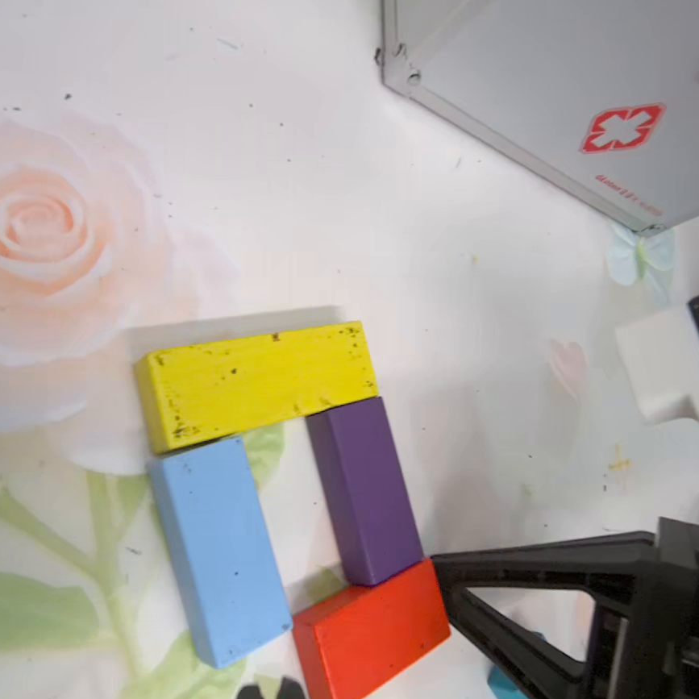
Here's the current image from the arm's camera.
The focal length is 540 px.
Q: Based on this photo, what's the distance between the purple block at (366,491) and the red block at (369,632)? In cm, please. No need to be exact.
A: About 5 cm.
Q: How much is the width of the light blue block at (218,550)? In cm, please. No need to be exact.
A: About 3 cm.
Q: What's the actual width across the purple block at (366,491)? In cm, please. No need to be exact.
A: About 3 cm.
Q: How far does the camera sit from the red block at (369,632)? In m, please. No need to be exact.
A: About 0.19 m.
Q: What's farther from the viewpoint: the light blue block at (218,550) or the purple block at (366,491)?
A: The purple block.
